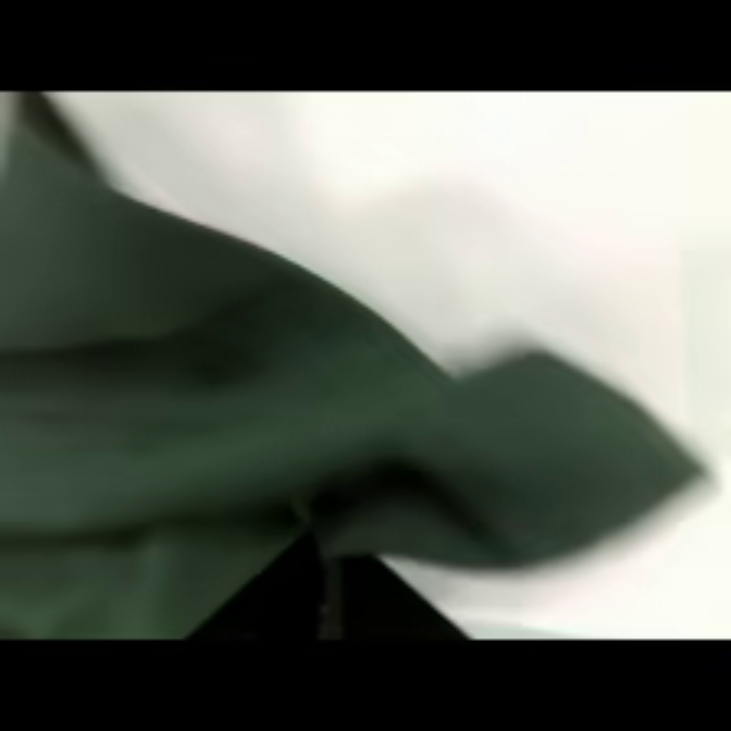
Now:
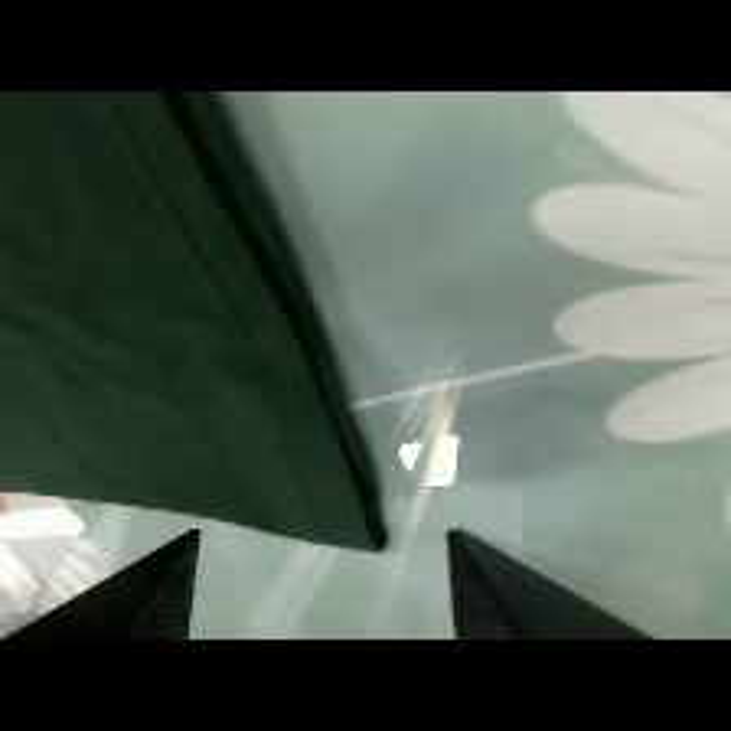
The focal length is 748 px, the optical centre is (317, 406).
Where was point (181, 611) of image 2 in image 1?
on the gripper
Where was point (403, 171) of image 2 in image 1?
out of view
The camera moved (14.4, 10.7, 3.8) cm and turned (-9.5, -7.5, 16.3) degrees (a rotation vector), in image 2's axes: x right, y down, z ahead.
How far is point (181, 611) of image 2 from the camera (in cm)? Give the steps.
Match in image 1: it moves with the camera, so can't triangulate
Estimated depth ≈ 17.8 cm
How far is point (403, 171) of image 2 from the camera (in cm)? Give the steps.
Match in image 1: out of view, so can't triangulate
Estimated depth ≈ 14.2 cm
